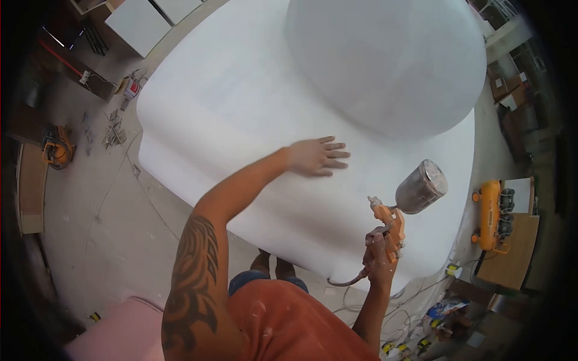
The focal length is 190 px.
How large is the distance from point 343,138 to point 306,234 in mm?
344

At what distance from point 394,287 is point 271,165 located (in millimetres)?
924

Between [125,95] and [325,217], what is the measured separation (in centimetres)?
200.4

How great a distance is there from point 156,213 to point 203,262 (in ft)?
4.74

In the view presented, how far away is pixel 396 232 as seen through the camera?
0.28 m

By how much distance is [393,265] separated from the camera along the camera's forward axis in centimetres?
29.5

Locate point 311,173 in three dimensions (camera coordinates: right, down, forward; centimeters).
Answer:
(6.7, 0.1, 49.8)

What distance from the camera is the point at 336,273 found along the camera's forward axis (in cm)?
71.2

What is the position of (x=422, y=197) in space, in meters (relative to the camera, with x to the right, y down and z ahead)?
(0.241, 0.044, 0.260)

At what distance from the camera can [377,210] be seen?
1.116 ft

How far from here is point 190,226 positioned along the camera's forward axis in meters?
0.26

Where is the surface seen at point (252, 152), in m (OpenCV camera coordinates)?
(-0.110, -0.066, 0.601)

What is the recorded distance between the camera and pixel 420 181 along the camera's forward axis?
0.26 meters

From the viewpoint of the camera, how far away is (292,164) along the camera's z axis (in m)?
0.48

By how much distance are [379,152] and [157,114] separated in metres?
0.82

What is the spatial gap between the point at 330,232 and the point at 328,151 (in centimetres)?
27.5

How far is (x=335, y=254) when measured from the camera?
0.65 meters

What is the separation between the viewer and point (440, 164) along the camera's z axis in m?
0.52
